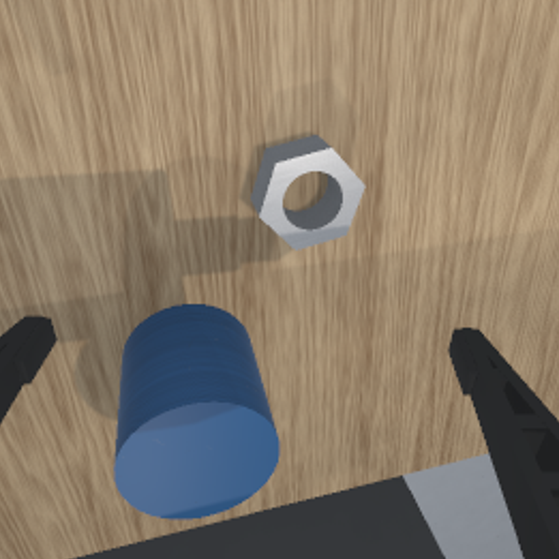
Query: How far ahead, along the approach direction, is the nut from the gripper fingers? A rough figure will do. Tell me briefly.
Result: 0.06 m along the approach axis.
Query: How far forward, along the gripper's axis, is the surface at 202,208 from the tips of the jaws? A rough figure will do. Tell me briefly.
Result: Looks like 0.06 m.
Query: fingers to the cylinder how far
A rough figure will do. Tell me briefly.
Result: Something like 0.04 m.
Query: Gripper needs to go left or right to reach the nut? Answer in a sentence.
Result: That's right.
Query: What's the distance between the gripper's fingertips and the surface at 264,478? A rough figure will do. Answer in a sentence.
Result: I estimate 0.07 m.
